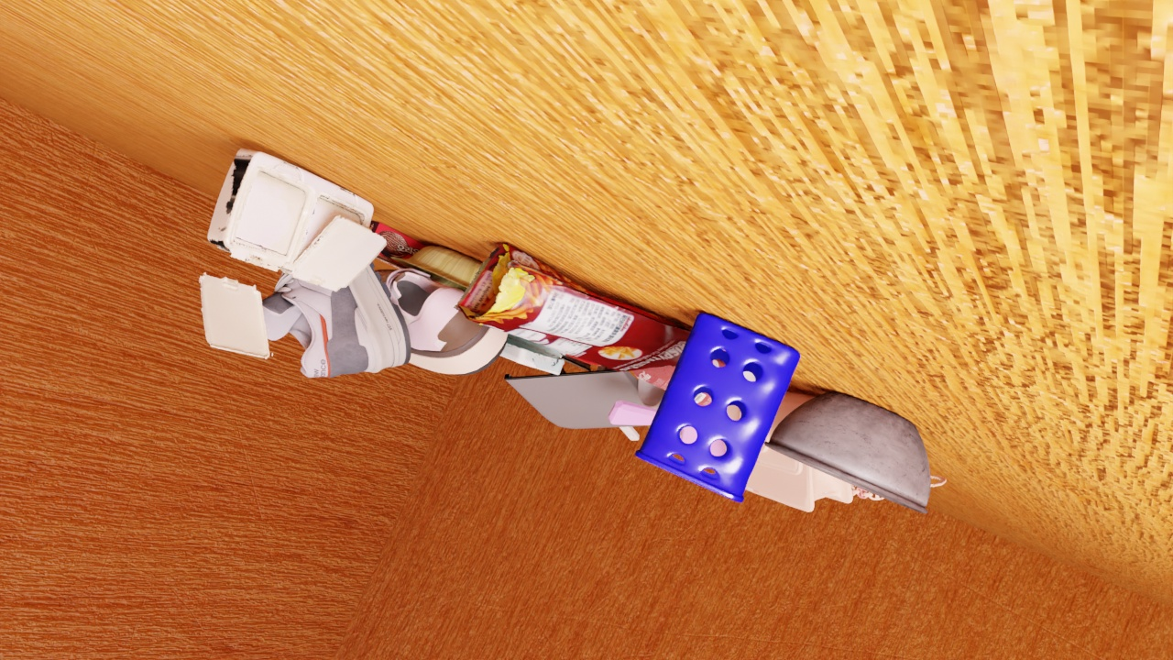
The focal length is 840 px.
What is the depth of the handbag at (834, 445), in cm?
91.5
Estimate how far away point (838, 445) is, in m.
0.701
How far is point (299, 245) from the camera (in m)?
0.739
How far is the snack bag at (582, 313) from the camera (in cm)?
74.4
